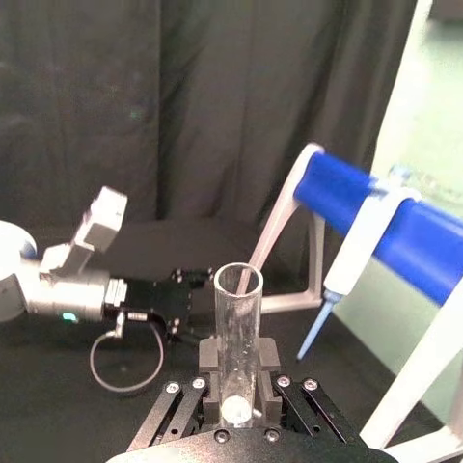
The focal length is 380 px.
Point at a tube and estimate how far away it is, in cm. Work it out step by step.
Location: (238, 282)
Edge pixels: (218, 345), (258, 345)
Span in pixels = 258 − 218 = 40 px
Actual span ≈ 1.4 cm
Depth = focal length × actual span ÷ span in pixels = 380 × 1.4 ÷ 40 = 13.3 cm
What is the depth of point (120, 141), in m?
0.75
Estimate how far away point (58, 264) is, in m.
0.37
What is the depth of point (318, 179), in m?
0.49
